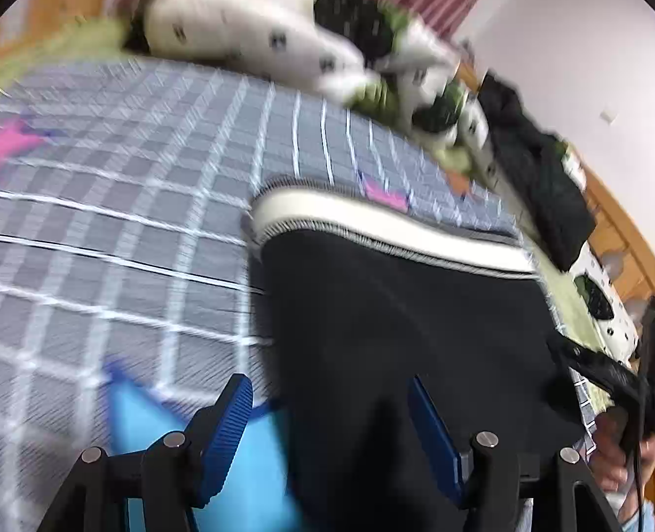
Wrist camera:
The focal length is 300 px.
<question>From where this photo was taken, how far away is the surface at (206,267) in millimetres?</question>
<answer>183</answer>
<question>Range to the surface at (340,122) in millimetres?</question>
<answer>436</answer>
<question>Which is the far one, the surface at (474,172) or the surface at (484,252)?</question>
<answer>surface at (474,172)</answer>
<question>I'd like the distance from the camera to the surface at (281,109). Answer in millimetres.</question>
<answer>386</answer>
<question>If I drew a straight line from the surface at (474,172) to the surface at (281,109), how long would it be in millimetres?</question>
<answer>518</answer>
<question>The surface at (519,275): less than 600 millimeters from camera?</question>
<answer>Yep</answer>
